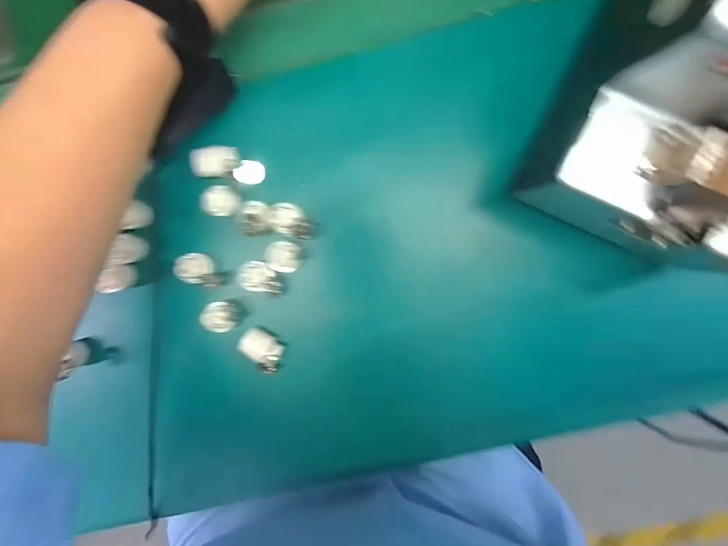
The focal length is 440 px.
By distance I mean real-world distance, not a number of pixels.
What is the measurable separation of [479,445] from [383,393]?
0.340 ft

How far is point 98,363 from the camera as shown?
0.32 m

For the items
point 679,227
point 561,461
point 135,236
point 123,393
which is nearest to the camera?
point 679,227

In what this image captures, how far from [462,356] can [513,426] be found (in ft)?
0.25

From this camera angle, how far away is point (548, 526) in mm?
432

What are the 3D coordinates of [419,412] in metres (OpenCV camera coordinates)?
(0.052, 0.141, 0.457)

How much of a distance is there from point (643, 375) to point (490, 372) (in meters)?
0.12

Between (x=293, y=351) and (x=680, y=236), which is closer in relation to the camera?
(x=680, y=236)

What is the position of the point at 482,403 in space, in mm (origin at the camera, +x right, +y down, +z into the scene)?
(111, 128, 452)

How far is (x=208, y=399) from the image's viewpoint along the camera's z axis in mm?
371

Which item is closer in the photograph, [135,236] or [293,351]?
[135,236]

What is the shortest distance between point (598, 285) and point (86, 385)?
0.42m

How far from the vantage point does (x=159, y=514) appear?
1.062 ft

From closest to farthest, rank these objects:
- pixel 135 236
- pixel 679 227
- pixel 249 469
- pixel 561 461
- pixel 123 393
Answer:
pixel 679 227, pixel 135 236, pixel 123 393, pixel 249 469, pixel 561 461

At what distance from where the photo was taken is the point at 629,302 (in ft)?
1.30

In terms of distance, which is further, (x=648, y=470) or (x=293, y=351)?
(x=648, y=470)

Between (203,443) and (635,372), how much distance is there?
0.37 meters

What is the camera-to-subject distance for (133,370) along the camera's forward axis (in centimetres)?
34.0

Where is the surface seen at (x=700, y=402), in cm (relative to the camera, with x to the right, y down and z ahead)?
(24.7, 9.6, 36.5)

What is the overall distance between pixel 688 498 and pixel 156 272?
57.7 centimetres

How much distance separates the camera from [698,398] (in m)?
0.37

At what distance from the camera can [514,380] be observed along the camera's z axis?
44.6 centimetres

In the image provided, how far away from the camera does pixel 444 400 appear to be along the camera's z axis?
1.503 ft
